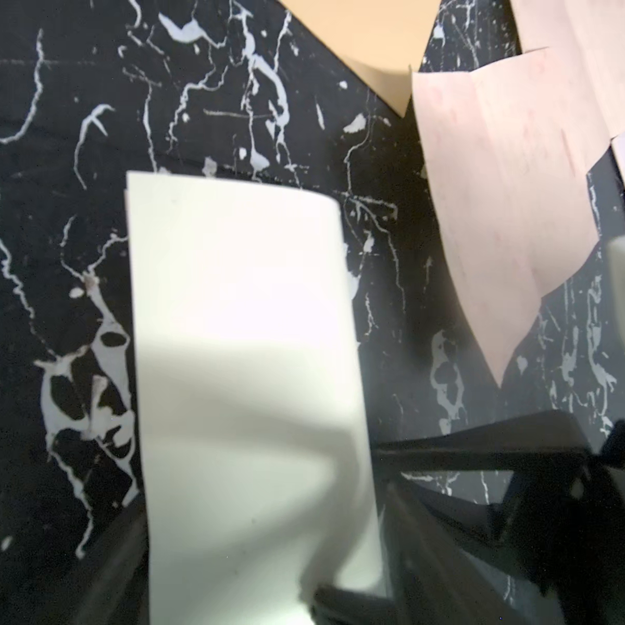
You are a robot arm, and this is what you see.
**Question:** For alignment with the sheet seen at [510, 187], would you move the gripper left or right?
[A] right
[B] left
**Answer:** [A]

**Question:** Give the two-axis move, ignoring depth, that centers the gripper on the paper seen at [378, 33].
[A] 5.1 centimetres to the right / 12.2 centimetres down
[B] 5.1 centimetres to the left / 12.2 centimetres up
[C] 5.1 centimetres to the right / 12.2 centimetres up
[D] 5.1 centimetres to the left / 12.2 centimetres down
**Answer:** [C]

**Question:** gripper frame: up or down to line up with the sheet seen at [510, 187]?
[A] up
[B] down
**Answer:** [A]

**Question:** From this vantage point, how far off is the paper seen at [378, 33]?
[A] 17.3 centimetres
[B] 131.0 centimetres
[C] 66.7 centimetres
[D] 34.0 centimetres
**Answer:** [A]

